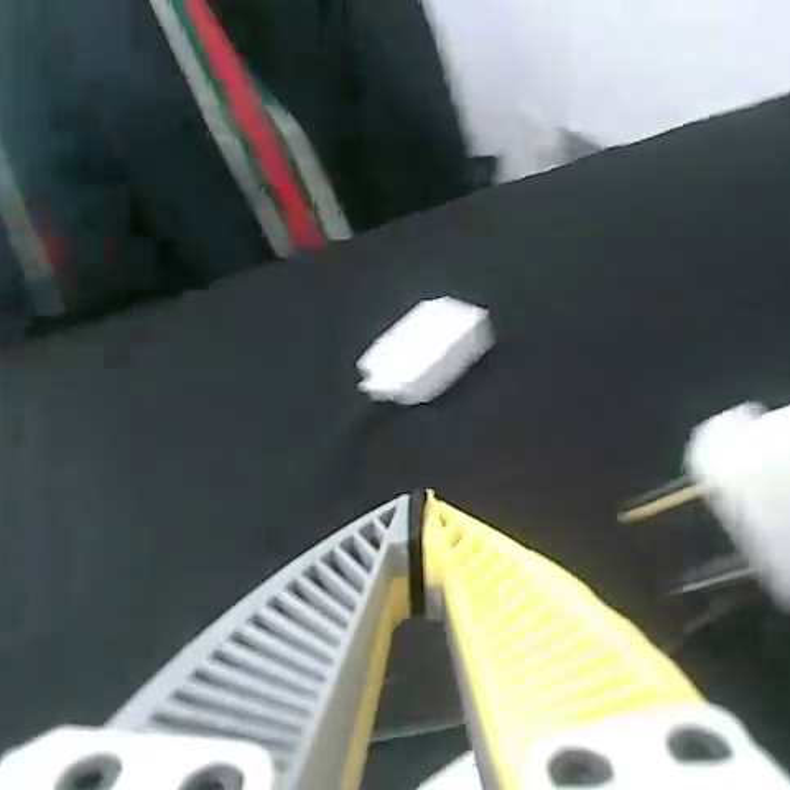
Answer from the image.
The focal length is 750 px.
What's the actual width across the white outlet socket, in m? approximately 0.061m
